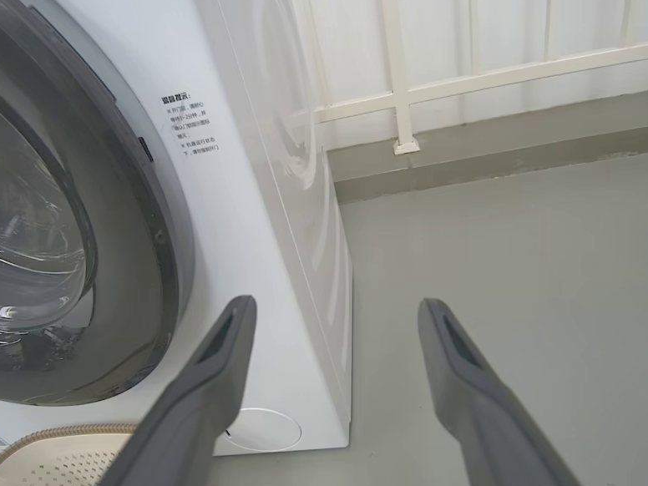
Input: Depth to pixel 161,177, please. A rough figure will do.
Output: It's 0.30 m away.
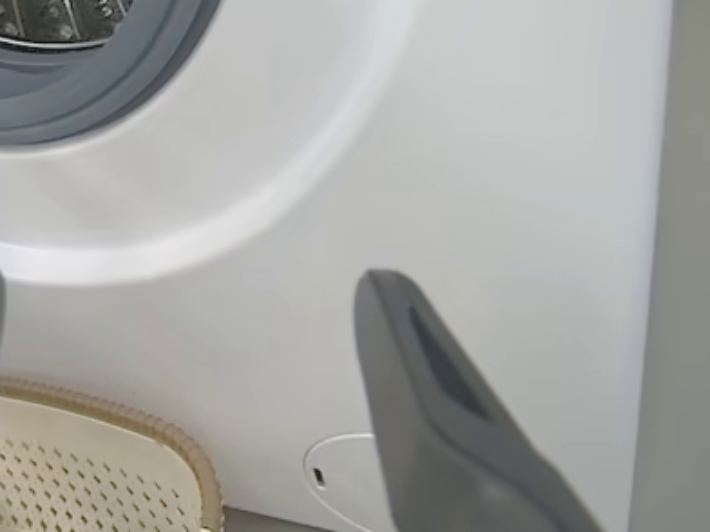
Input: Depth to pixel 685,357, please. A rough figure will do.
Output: It's 0.64 m away.
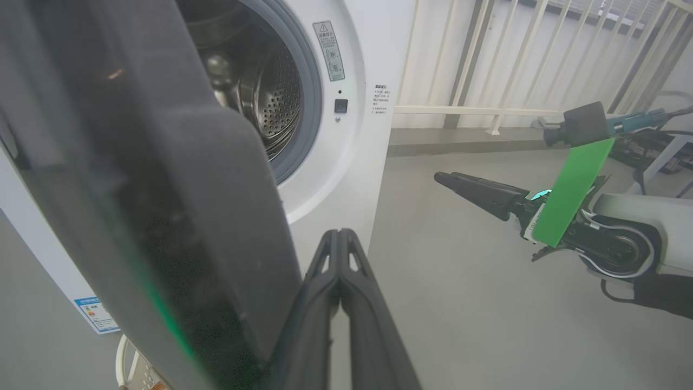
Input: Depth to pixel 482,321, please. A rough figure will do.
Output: It's 0.64 m away.
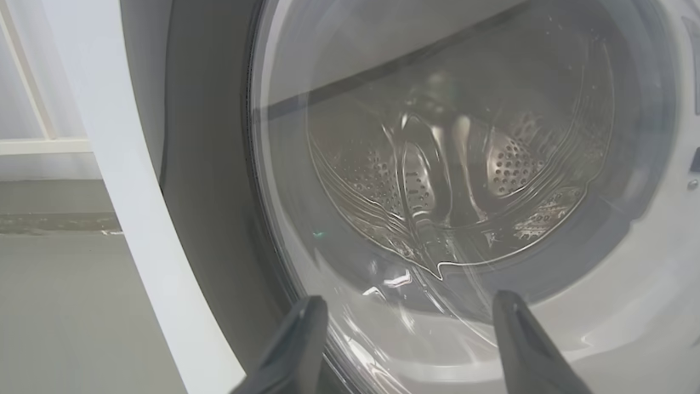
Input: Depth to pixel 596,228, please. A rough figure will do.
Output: It's 0.35 m away.
